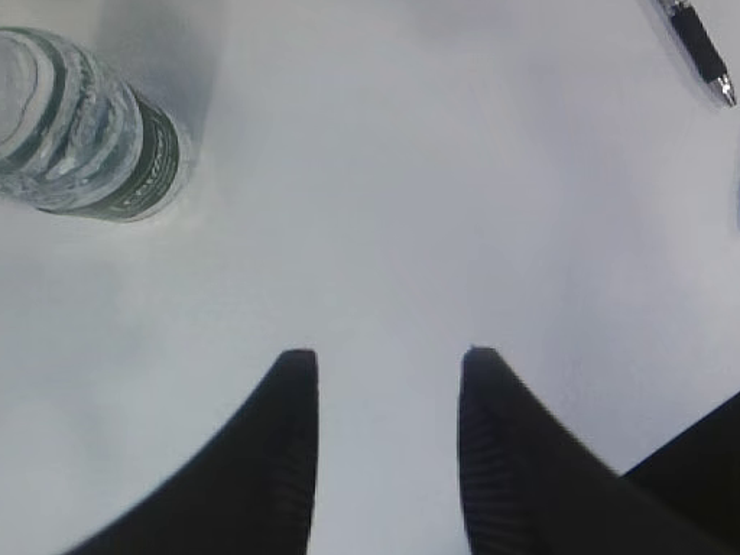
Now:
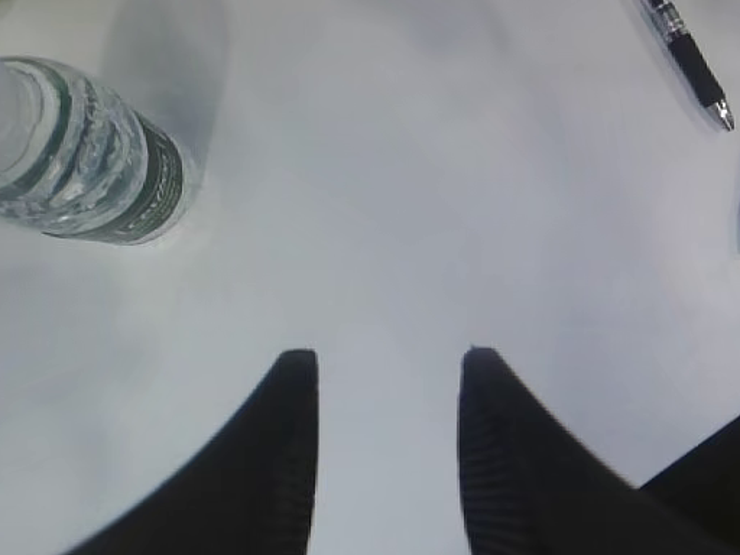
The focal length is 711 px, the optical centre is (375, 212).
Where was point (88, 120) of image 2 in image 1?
[82, 93]
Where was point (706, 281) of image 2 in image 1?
[705, 258]
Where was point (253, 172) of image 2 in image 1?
[250, 148]
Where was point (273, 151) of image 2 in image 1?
[271, 126]
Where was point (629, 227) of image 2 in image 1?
[629, 204]
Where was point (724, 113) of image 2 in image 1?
[727, 88]
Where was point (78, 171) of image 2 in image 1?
[72, 145]
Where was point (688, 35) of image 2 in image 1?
[691, 8]
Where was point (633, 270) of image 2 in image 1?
[633, 248]
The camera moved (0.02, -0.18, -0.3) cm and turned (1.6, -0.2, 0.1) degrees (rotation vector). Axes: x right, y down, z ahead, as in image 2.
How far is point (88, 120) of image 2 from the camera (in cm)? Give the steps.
Match in image 1: (82, 93)
Lens distortion: small
With the camera's turn undone = (82, 93) rotated by (-1.6, 0.2, -0.1) degrees = (86, 114)
Disparity in y = 114 − 120 = -6 px, too small to triangulate
Estimated depth ≈ 24.4 cm
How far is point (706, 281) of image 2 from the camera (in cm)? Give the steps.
Match in image 1: (705, 258)
Lens distortion: small
With the camera's turn undone = (705, 258) rotated by (-1.6, 0.2, -0.1) degrees = (709, 277)
Disparity in y = 277 − 281 = -4 px, too small to triangulate
Estimated depth ≈ 36.4 cm
